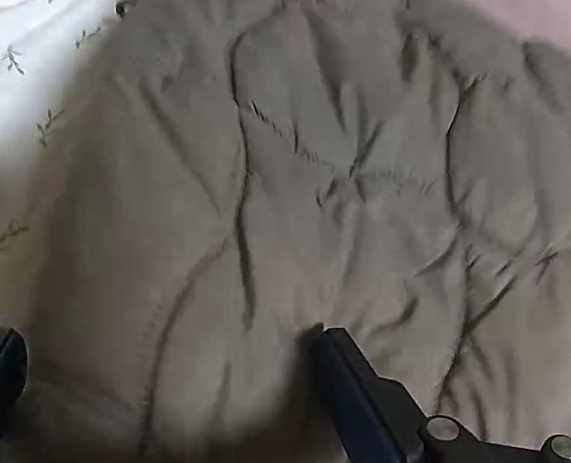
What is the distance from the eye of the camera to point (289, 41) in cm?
16.4

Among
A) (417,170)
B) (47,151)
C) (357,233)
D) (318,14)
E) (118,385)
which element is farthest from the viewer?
(47,151)

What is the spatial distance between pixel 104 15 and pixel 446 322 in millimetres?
259

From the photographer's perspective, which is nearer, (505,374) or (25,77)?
(505,374)

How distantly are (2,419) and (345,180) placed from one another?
11.6cm

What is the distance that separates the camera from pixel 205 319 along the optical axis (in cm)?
10.5

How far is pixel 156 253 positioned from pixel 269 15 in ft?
0.389

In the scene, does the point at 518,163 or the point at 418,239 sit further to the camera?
the point at 518,163

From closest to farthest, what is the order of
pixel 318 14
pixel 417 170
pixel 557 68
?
pixel 417 170 < pixel 318 14 < pixel 557 68

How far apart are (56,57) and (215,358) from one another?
0.688 feet

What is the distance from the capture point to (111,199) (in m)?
0.109

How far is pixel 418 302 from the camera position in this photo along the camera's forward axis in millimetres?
141

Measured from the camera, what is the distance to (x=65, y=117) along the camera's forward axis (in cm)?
21.6

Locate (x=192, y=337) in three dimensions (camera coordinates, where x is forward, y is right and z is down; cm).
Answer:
(10.3, -2.1, 2.4)

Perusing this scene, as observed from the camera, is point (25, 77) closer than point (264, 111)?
No

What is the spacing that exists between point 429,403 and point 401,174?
3.01 inches

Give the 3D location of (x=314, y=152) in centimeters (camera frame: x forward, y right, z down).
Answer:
(14.4, 1.0, -2.4)

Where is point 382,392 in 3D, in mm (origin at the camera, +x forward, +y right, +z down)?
(89, 21, 32)

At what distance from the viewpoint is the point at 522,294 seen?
16.0cm

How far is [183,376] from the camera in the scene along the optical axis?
99 millimetres

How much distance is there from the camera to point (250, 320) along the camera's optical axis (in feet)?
0.363

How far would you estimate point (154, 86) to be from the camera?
134mm

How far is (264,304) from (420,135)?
0.097m
